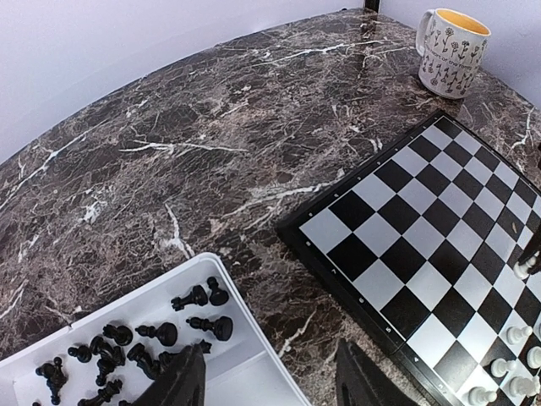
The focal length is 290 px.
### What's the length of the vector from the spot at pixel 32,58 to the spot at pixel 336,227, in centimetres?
51.3 cm

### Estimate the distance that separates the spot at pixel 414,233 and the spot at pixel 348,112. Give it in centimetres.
18.6 cm

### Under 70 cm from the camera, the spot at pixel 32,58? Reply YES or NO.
YES

